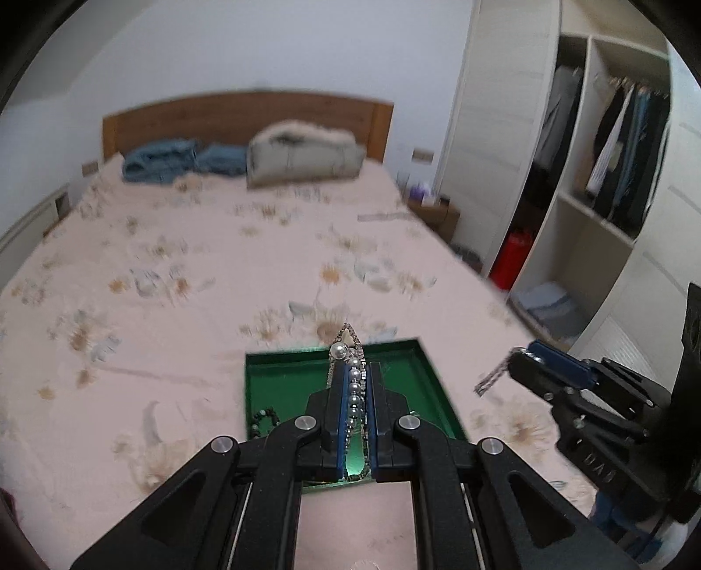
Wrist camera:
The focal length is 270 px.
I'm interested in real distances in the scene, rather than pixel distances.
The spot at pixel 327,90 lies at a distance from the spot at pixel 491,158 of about 1.020 metres.
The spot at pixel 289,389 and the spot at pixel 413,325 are 0.285 metres apart.
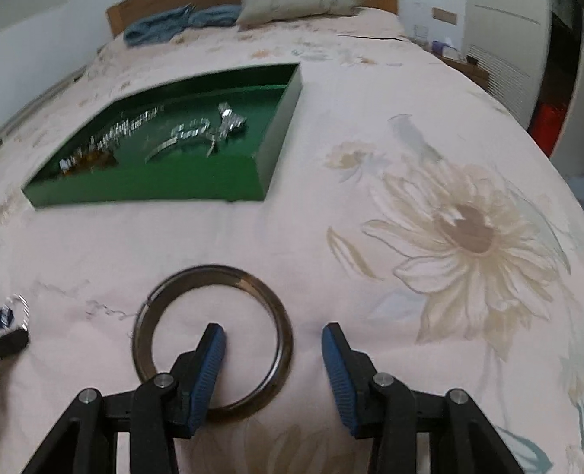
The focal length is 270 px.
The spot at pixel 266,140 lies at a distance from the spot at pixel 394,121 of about 0.131 metres.
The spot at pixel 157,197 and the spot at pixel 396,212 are 0.156 metres apart.
